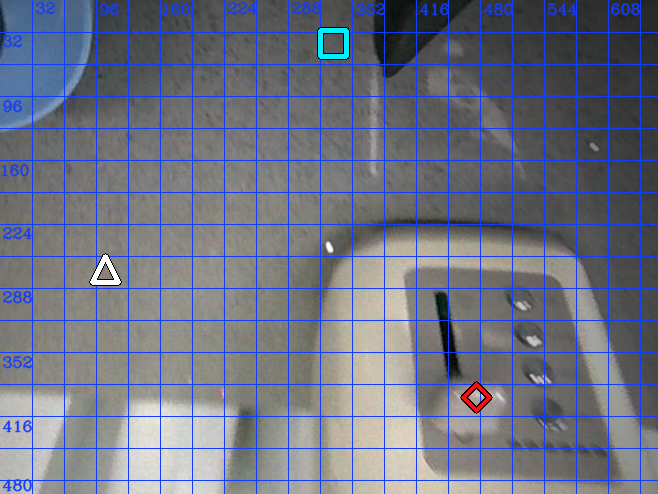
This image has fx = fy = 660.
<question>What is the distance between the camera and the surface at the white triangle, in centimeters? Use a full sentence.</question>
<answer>The picture puts the surface at the white triangle at a depth of 44.2cm.</answer>
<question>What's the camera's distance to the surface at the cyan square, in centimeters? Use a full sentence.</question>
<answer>Along the camera's viewing axis, the surface at the cyan square is 30.0cm out.</answer>
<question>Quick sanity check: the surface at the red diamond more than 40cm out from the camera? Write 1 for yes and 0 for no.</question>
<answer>0</answer>
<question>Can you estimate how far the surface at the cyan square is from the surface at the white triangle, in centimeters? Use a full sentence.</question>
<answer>The segment joining the surface at the white triangle and the surface at the cyan square has a length of 23.9cm.</answer>
